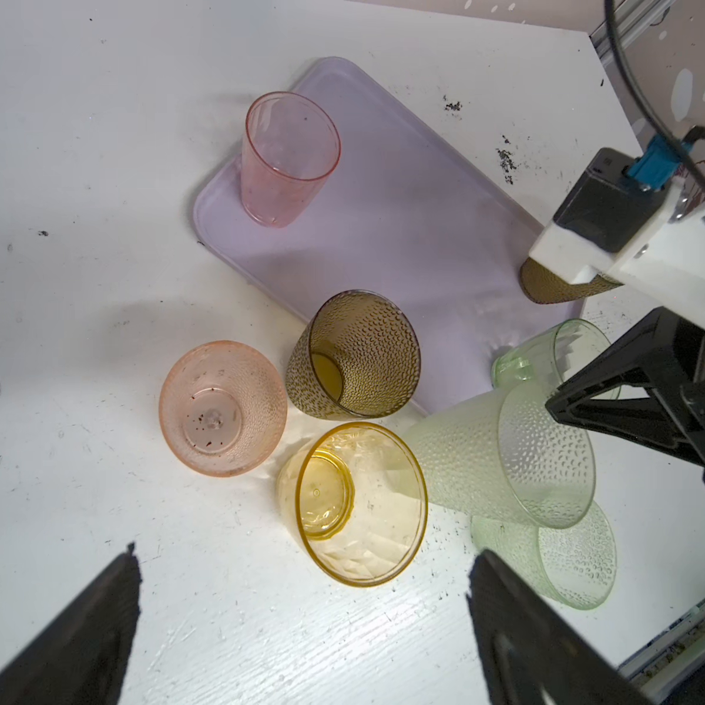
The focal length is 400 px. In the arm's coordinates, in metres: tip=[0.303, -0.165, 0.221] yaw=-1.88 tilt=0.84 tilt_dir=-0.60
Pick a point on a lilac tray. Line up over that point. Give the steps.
Lilac tray: pixel (402, 232)
Going straight down, the gripper lands at: (208, 516)
Gap right in the picture ≈ 0.174 m
Gap up in the picture ≈ 0.247 m
Picture right, in the arm's axes = (cos(yaw), sin(yaw)) = (cos(-1.88), sin(-1.88)) = (-0.304, -0.953)
Picture up, in the arm's axes = (-sin(yaw), cos(yaw)) = (0.953, -0.304)
Move = gap right × picture right + gap up × picture up = 0.174 × (-0.304, -0.953) + 0.247 × (0.953, -0.304) = (0.182, -0.241) m
Goal = tip + move = (0.303, -0.165) + (0.182, -0.241) = (0.485, -0.406) m
Length of the move = √(0.182² + (-0.241)²) = 0.302 m
Lined up before the move (within 0.02 m)? 0.302 ≥ 0.02, so no
